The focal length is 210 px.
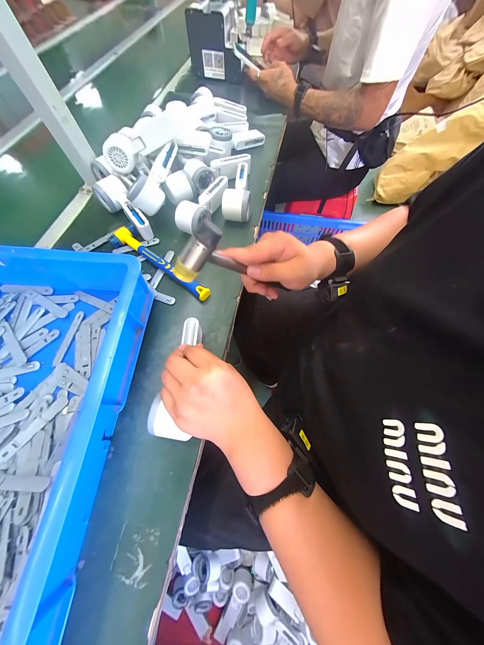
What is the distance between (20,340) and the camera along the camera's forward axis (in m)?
0.335

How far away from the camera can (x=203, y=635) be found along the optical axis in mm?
693

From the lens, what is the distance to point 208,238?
187 millimetres

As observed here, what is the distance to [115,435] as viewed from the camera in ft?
0.969

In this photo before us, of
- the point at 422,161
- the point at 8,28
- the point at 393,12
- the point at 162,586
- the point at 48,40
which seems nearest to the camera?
the point at 162,586

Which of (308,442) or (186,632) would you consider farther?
(186,632)

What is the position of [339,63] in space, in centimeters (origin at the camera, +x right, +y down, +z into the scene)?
(29.7, -78.9, 62.7)

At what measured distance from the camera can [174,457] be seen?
283 mm

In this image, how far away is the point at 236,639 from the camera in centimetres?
66.8

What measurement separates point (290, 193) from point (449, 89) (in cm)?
212.3

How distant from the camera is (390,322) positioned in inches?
9.26

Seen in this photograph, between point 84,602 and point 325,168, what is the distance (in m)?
1.176

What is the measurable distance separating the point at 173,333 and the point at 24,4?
65.28 inches

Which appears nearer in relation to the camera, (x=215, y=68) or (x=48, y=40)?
(x=215, y=68)

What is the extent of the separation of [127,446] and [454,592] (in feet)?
1.120

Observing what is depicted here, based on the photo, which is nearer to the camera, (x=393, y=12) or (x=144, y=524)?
(x=144, y=524)

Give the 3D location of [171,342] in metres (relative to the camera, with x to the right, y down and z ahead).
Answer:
(-0.120, 0.033, 0.352)

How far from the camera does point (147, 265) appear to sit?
41.7cm

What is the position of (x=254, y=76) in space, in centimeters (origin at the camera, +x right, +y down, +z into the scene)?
(3.7, -76.0, 63.6)

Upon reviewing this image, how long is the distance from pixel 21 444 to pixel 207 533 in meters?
0.328

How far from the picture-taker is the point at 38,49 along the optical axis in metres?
0.899

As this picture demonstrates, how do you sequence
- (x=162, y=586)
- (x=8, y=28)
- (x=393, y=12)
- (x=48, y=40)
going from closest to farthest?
1. (x=162, y=586)
2. (x=8, y=28)
3. (x=393, y=12)
4. (x=48, y=40)

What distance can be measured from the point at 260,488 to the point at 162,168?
569 mm
